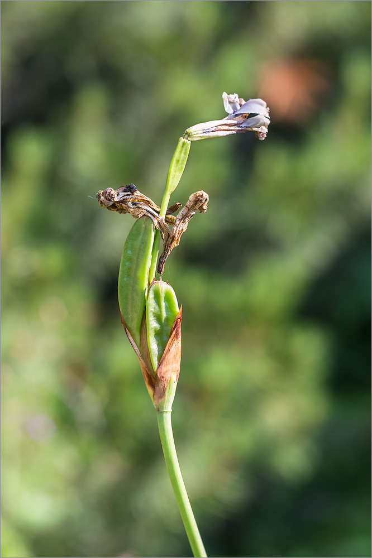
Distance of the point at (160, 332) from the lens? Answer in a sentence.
That's 0.230 meters.

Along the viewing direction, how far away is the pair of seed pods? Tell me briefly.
Around 0.227 meters.

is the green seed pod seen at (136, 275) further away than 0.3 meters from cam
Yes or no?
no

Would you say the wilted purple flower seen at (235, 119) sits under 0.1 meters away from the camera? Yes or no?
no

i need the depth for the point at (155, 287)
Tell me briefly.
Approximately 0.229 meters.

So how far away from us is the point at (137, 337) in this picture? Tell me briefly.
Somewhere near 0.231 meters.

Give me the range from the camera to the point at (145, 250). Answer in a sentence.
It's about 0.228 meters away.

